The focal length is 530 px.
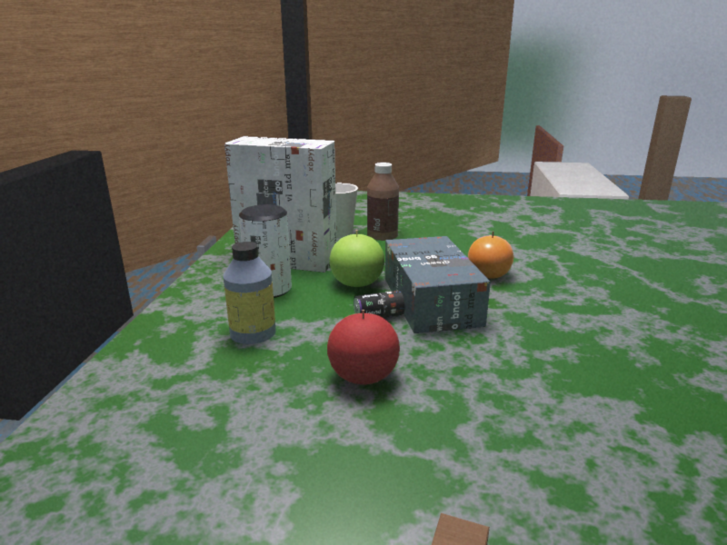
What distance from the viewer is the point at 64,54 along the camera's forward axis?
8.026 ft

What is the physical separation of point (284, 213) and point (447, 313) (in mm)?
261

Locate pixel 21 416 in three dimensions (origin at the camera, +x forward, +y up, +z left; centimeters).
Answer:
(181.3, -48.9, 116.2)

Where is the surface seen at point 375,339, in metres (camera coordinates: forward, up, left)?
(0.539, -0.067, -0.012)

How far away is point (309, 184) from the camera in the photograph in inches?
31.26

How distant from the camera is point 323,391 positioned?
561 mm

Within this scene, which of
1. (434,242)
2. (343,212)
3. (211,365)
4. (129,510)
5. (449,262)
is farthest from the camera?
(343,212)

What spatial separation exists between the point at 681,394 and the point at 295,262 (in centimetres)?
54.9

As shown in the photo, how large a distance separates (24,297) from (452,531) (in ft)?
6.26

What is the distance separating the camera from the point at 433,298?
25.80 inches

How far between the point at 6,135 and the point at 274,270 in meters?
2.27

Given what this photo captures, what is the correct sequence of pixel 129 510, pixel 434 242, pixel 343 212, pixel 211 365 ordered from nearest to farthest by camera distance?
1. pixel 129 510
2. pixel 211 365
3. pixel 434 242
4. pixel 343 212

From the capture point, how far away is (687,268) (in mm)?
859

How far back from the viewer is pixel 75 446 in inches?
19.17

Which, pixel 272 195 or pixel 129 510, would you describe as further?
pixel 272 195

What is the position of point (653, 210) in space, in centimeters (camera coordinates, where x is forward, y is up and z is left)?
(114.9, 13.4, -62.5)

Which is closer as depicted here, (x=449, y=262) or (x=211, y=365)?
(x=211, y=365)

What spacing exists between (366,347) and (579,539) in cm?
24.3

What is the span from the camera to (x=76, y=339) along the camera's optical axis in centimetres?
208.6

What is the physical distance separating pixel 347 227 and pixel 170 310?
372mm

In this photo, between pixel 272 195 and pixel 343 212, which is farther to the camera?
pixel 343 212

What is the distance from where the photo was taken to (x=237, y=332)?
64.6cm

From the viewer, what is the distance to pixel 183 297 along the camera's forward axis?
766mm
